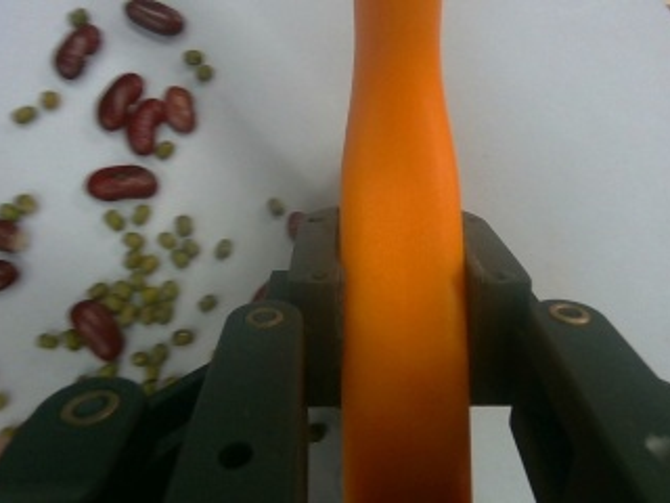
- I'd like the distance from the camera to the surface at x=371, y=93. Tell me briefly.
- 7.1 cm or so.
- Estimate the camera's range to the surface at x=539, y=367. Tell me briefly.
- It's 6.2 cm away.
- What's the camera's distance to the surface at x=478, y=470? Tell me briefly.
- I'd estimate 14.5 cm.
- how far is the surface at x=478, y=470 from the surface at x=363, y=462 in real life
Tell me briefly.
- About 9.6 cm.
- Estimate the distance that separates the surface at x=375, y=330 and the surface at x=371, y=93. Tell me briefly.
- Around 3.7 cm, point to point.
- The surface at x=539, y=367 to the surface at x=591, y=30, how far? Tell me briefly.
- About 17.5 cm apart.
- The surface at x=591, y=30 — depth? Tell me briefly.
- It's about 17.9 cm away.
